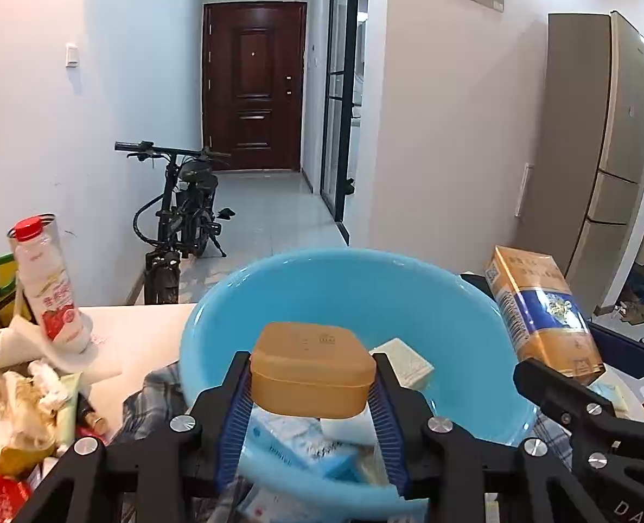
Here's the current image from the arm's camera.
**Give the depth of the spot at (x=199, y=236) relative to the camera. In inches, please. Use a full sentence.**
The range from the camera to the spot at (x=199, y=236) is 70.6 in.

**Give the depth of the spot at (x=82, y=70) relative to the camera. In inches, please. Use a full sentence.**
The range from the camera to the spot at (x=82, y=70) is 35.6 in.

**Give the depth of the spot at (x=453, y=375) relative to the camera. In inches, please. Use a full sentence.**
The range from the camera to the spot at (x=453, y=375) is 12.8 in.

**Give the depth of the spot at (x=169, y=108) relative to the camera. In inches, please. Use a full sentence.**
The range from the camera to the spot at (x=169, y=108) is 86.3 in.

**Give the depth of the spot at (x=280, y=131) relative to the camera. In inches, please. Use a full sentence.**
The range from the camera to the spot at (x=280, y=131) is 147.6 in.

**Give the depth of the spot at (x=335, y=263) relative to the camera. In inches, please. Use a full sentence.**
The range from the camera to the spot at (x=335, y=263) is 15.2 in.

